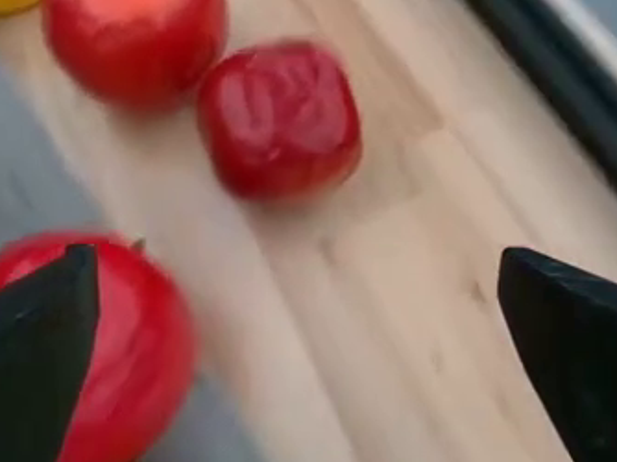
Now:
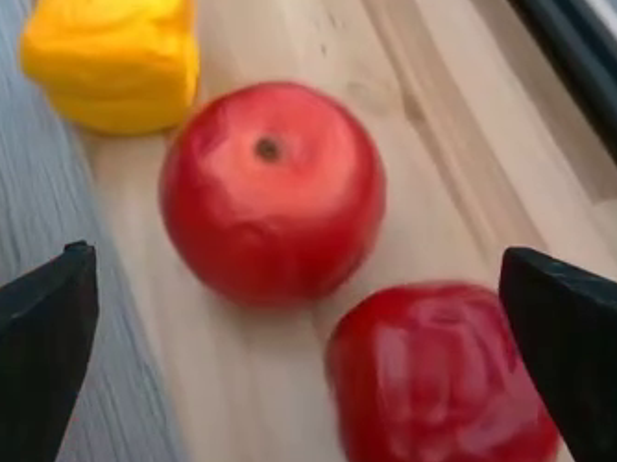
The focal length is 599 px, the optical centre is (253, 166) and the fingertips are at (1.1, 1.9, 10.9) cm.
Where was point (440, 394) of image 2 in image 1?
[268, 111]
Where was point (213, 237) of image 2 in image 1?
[83, 44]
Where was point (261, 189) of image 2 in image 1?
out of view
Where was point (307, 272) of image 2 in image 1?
[170, 65]
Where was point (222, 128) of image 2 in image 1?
out of view
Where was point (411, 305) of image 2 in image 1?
[243, 60]
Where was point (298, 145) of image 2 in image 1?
out of view
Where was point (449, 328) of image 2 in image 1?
[271, 68]
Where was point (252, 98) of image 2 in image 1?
out of view
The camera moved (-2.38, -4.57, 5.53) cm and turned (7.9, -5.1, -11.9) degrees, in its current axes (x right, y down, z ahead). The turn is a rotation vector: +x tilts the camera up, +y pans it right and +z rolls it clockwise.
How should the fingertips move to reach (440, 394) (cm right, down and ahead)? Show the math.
In image 1: (268, 111)
Lens distortion: small
Without the rotation = (268, 111) rotated by (-7.9, 5.1, 11.9) degrees = (324, 203)
Parallax in y = 203 − 394 = -191 px
Pixels from centre = 203 − 166 = 37 px
Depth = (focal length × move down − pixels from centre × move ahead) / parallax = (599 × (-4.57) − 37 × 5.53) / (-191) = (-2737.43 − 204.61) / (-191) = -2942.04 / (-191) = 15.4 cm
Right of the camera = (x − centre x) × depth / focal length = (440 − 253) × 15.4 / 599 = 4.8 cm
Down from the camera = (y − centre y) × depth / focal length = (394 − 166) × 15.4 / 599 = 5.9 cm
Offset = (right, down, depth) − fingertips = (4.8, 5.9, 15.4) − (1.1, 1.9, 10.9) = (3.7, 4.0, 4.5) cm
If I closed now, would that point be between the fingertips? no
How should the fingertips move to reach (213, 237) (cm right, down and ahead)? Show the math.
In image 1: (83, 44)
Lens distortion: small
Without the rotation = (83, 44) rotated by (-7.9, 5.1, 11.9) degrees = (161, 104)
Parallax in y = 104 − 237 = -133 px
Pixels from centre = 104 − 166 = -62 px
Depth = (focal length × move down − pixels from centre × move ahead) / parallax = (599 × (-4.57) − (-62) × 5.53) / (-133) = (-2737.43 − (-342.86)) / (-133) = -2394.57 / (-133) = 18.0 cm
Right of the camera = (x − centre x) × depth / focal length = (213 − 253) × 18.0 / 599 = -1.2 cm
Down from the camera = (y − centre y) × depth / focal length = (237 − 166) × 18.0 / 599 = 2.1 cm
Offset = (right, down, depth) − fingertips = (-1.2, 2.1, 18.0) − (1.1, 1.9, 10.9) = (-2.3, 0.2, 7.1) cm
If I closed now, would that point be between the fingertips? no
